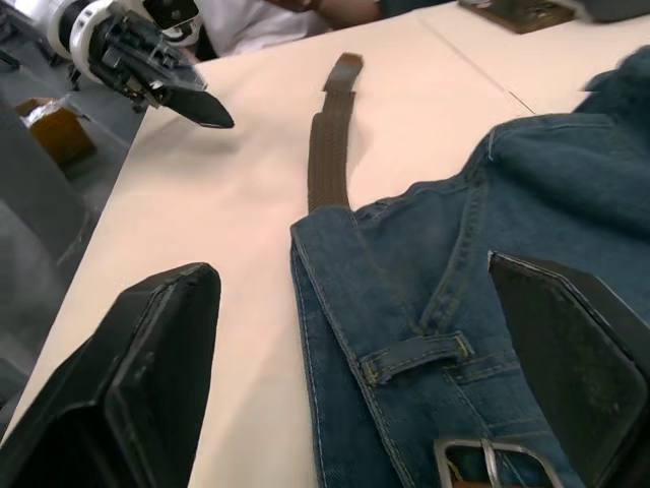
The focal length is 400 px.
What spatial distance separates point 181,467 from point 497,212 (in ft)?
0.735

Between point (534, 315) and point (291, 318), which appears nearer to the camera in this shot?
point (534, 315)

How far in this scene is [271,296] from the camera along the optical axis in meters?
0.233

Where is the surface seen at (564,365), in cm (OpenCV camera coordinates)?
(4.4, 2.3, 7.2)

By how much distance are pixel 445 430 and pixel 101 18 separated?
0.348 meters

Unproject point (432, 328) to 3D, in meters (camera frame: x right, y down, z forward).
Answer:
(0.051, 0.042, 0.190)

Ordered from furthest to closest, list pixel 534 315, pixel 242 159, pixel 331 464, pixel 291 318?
pixel 242 159, pixel 291 318, pixel 331 464, pixel 534 315

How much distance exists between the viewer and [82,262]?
11.50 inches

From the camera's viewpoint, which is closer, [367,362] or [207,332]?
[207,332]

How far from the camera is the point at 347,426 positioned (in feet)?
0.546

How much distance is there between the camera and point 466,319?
0.191 metres

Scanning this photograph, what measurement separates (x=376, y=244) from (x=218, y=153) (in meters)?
0.197

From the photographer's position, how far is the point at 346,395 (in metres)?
0.175

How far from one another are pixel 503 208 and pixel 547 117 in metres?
0.083

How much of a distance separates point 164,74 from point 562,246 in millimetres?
300

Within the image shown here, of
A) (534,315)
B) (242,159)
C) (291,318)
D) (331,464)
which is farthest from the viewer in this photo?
(242,159)

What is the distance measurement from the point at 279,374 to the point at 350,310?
47 mm

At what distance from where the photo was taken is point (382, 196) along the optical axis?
0.282 m

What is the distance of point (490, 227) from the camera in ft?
0.770

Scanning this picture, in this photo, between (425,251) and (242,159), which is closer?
(425,251)

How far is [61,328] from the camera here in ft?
0.798

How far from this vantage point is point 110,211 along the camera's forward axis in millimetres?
331

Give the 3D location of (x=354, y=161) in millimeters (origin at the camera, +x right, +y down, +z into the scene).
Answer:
(24, -63, 318)
